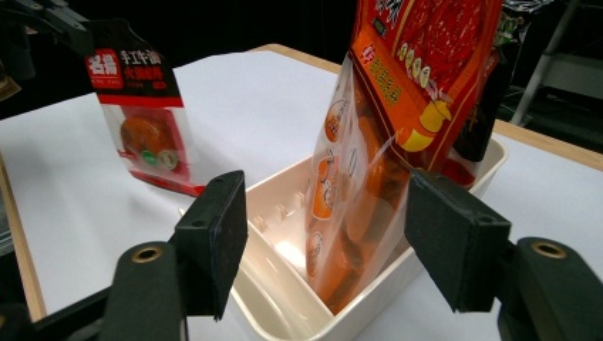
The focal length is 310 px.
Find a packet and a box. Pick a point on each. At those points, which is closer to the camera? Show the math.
Packet: at (131, 73), depth ~ 26.2 cm
Box: at (285, 311), depth ~ 23.3 cm
Depths: 23.3 < 26.2
Closer: box
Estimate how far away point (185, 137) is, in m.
0.277
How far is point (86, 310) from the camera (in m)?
0.057
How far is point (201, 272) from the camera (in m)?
0.066
